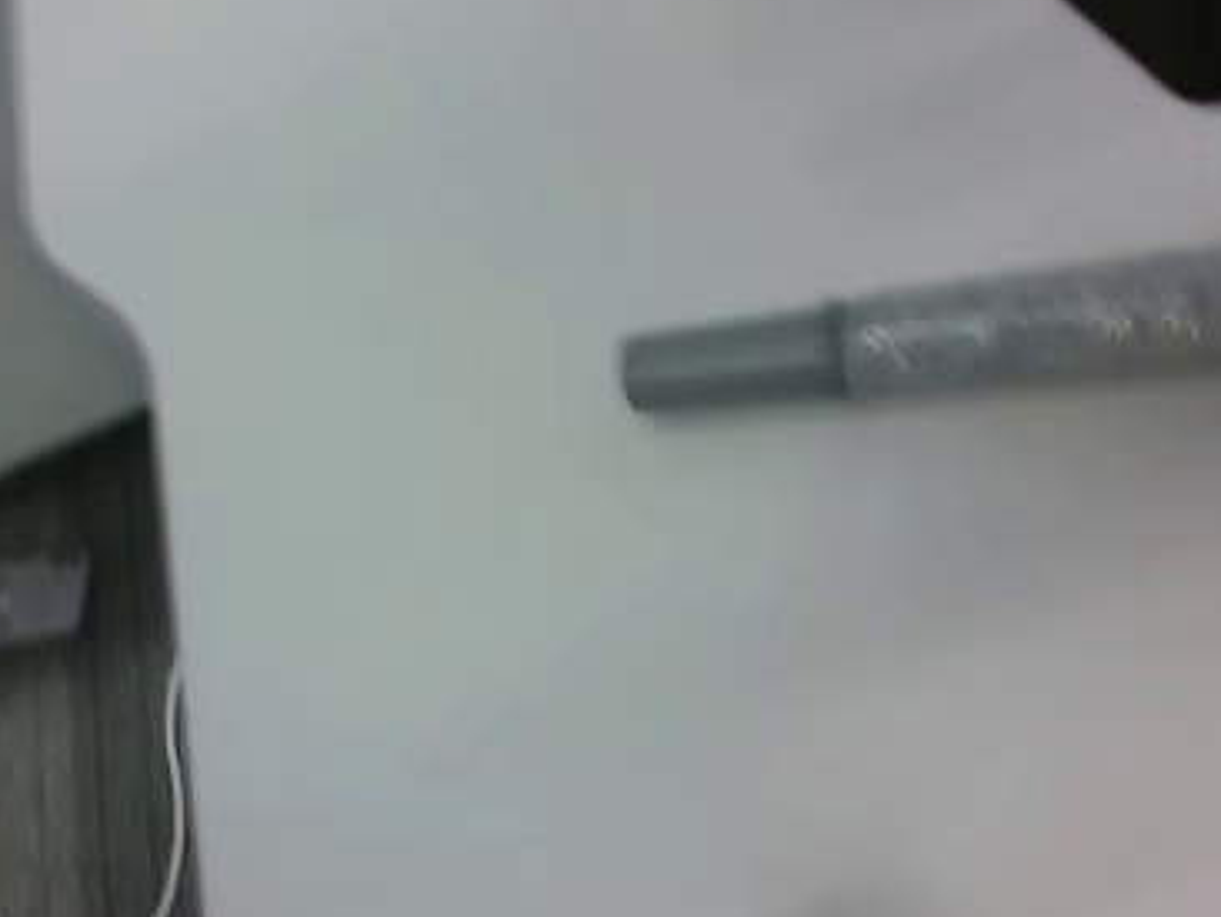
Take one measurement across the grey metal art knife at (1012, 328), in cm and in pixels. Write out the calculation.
True size ~ 1.6 cm
Edges: (1008, 273), (1018, 389)
Size in the image = sqrt((1018 - 1008)**2 + (389 - 273)**2) = 116 px
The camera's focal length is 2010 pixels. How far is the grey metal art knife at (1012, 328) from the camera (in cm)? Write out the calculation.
Distance = focal length * true size / size in the image = 2010 * 1.6 / 116 = 27.7 cm
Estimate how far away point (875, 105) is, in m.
0.312
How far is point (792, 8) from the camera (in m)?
0.332
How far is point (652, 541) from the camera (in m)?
0.288
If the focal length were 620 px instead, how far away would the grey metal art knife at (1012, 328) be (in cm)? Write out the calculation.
Distance = focal length * true size / size in the image = 620 * 1.6 / 116 = 8.6 cm
